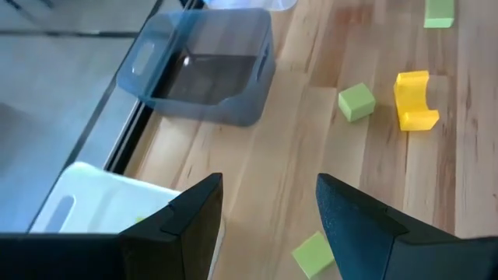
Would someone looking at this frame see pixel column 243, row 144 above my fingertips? yes
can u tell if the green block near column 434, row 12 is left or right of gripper right
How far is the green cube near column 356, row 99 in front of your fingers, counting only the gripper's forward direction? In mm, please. 192 millimeters
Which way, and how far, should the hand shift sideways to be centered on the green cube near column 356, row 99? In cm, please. right: 11.1 centimeters
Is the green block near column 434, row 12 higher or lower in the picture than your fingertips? higher
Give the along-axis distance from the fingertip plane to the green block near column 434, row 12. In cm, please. 27.0 centimeters
